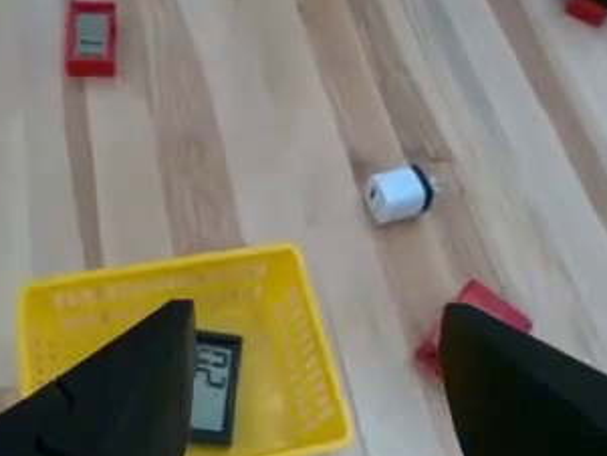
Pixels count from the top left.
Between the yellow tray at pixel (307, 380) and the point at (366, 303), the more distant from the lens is the point at (366, 303).
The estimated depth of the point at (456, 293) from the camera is 43.7 centimeters.
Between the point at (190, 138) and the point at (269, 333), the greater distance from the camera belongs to the point at (190, 138).
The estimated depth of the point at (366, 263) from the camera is 43.7 centimeters.
